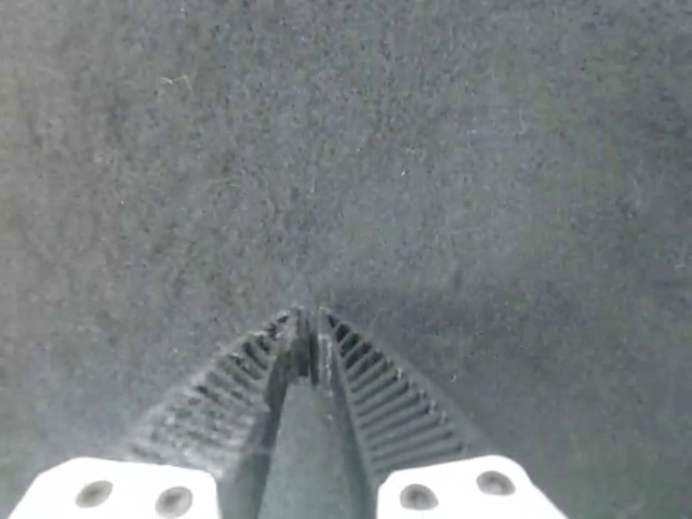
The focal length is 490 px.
the spot at (654, 168) depth estimate: 15cm
viewer distance to the spot at (449, 47): 15cm
lens-to-spot at (39, 182) distance: 15cm
the spot at (401, 213) depth: 15cm
the spot at (585, 389) distance from lens: 14cm
